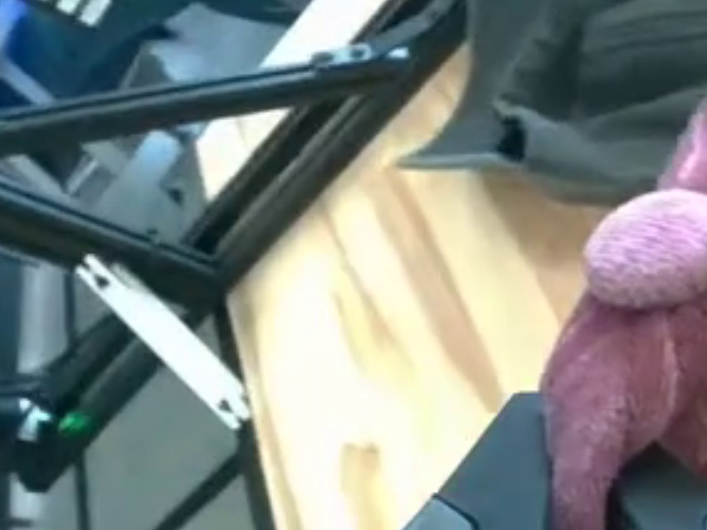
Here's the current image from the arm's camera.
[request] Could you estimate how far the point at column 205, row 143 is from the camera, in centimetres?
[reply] Around 73.9 centimetres
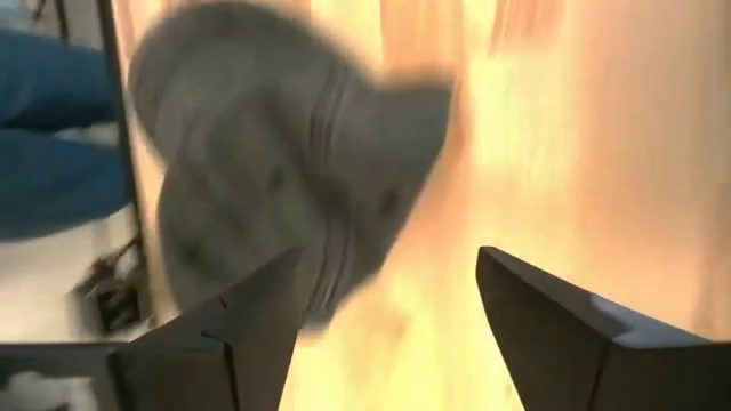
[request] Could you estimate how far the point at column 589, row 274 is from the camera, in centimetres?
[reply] Around 17.0 centimetres
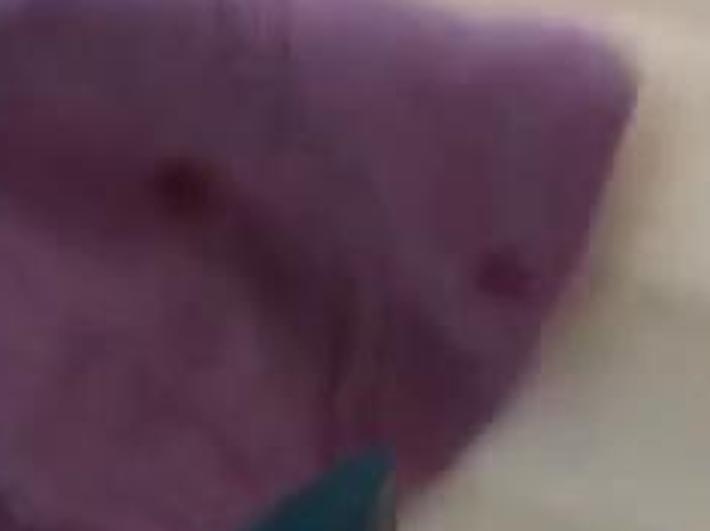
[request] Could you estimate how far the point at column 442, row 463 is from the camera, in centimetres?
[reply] Around 19.3 centimetres
